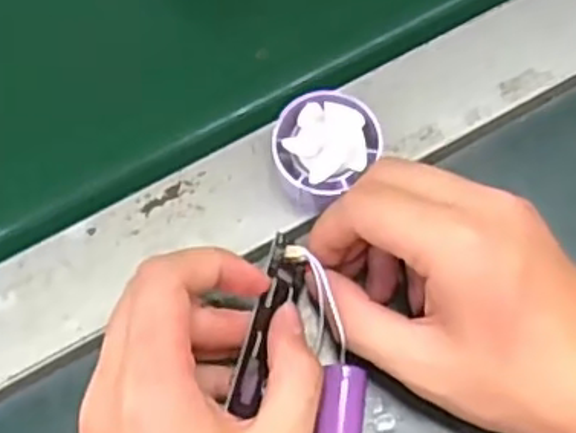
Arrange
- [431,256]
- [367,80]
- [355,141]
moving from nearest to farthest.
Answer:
1. [431,256]
2. [355,141]
3. [367,80]

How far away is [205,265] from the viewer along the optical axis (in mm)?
311

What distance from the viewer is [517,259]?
301 mm

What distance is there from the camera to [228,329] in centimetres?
33.1

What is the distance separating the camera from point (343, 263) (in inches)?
14.11

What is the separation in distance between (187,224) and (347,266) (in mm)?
73

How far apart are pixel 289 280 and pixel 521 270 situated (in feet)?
0.32

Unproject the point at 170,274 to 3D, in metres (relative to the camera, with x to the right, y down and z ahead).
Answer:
(-0.041, 0.020, 0.301)

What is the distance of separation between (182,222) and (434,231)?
4.84 inches

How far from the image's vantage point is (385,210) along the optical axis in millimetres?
311

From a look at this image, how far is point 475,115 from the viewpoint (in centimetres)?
38.2

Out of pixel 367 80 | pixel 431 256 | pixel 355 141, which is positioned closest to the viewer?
pixel 431 256

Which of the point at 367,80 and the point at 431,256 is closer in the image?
the point at 431,256

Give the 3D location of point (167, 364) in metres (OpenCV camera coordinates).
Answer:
(-0.040, 0.049, 0.289)

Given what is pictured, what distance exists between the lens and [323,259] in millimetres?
342

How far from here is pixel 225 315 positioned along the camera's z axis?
13.08 inches

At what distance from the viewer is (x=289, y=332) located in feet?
1.09

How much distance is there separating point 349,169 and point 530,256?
0.09 meters

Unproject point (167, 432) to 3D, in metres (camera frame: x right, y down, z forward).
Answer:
(-0.039, 0.070, 0.285)

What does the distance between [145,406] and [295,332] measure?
0.233 ft

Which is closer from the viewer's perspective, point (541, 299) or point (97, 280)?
point (541, 299)

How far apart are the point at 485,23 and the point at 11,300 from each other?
248 millimetres

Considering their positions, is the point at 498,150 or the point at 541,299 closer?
the point at 541,299
